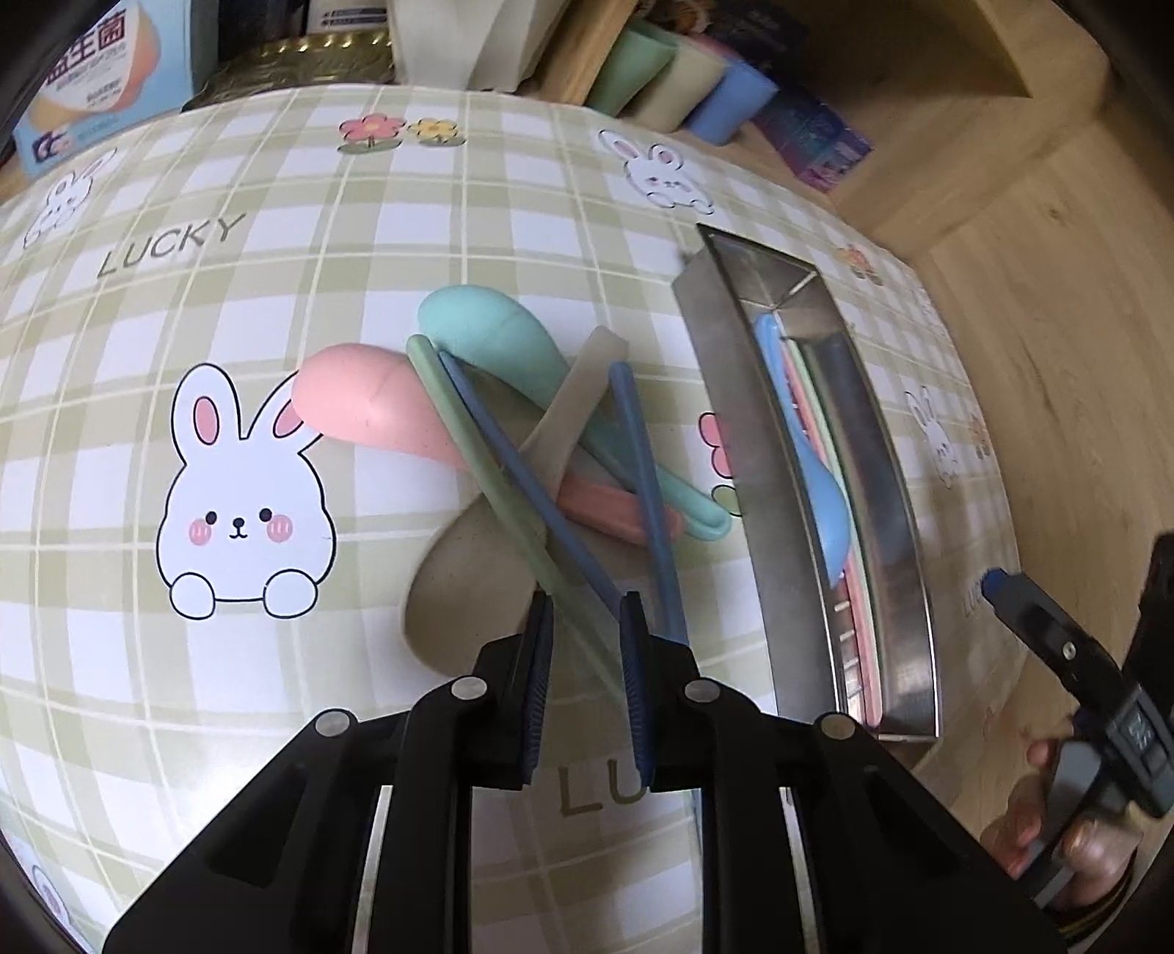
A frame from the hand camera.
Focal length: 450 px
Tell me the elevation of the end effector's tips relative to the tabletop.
22mm
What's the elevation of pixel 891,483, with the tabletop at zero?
35mm
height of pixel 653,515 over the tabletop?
17mm
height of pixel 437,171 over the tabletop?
0mm
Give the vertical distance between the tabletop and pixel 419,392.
20mm
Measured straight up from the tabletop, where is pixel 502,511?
19mm
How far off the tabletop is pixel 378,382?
19mm
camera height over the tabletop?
147mm
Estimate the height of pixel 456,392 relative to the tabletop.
23mm
